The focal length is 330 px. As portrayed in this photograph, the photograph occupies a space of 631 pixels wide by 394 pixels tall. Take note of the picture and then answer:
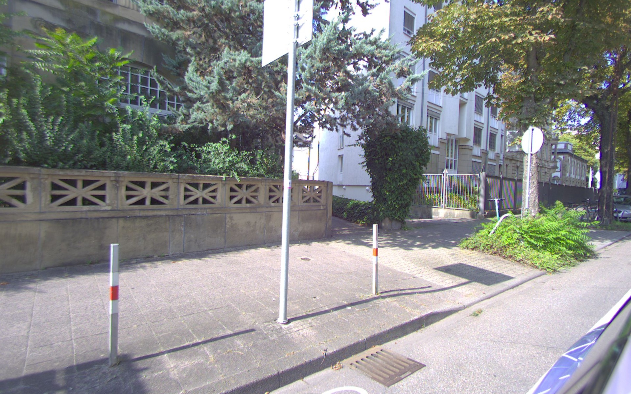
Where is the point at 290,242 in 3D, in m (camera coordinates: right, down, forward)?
(-0.46, 1.05, 7.28)

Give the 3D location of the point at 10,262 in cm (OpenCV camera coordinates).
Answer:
(-396, 88, 429)

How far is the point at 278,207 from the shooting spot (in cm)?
721

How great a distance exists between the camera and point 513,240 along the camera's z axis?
733 centimetres

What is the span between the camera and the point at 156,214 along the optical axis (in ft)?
18.1

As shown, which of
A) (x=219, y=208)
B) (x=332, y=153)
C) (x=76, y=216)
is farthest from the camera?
(x=332, y=153)

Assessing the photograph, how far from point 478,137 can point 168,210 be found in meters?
30.1

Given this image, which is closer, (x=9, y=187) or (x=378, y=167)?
(x=9, y=187)

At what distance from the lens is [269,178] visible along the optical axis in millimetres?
7004

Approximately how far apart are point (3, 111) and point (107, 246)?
2.22 m

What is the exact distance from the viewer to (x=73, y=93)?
5223 mm

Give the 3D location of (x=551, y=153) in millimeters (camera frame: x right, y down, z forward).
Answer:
(33821, -5348, 45856)

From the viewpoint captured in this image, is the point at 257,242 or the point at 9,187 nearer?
the point at 9,187

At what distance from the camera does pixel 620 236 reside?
37.7 ft

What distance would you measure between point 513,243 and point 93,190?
8222 mm

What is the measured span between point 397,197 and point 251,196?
4.94m

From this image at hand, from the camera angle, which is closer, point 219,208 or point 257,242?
point 219,208

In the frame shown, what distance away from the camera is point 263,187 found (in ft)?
22.8

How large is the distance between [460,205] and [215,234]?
14.9 meters

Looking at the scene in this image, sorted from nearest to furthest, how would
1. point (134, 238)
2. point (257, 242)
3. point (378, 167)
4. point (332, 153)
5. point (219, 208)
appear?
point (134, 238)
point (219, 208)
point (257, 242)
point (378, 167)
point (332, 153)

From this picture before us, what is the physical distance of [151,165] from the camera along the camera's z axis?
582 centimetres

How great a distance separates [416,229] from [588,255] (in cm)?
414

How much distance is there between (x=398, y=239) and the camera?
8461 millimetres
